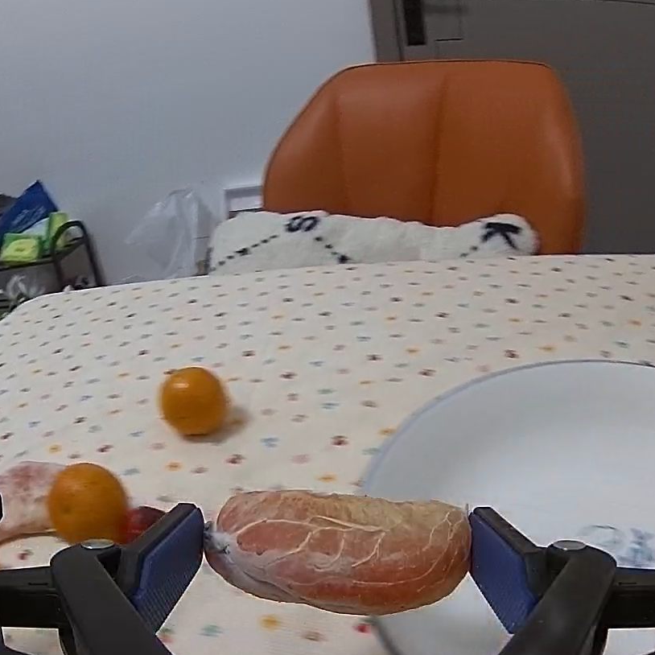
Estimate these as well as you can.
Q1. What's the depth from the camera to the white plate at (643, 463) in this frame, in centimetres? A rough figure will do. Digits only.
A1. 25

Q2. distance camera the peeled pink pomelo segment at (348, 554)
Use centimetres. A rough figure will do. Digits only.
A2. 12

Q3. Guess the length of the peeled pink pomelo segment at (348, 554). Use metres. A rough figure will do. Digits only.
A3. 0.06

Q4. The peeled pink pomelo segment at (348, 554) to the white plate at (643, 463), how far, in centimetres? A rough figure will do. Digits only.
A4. 19

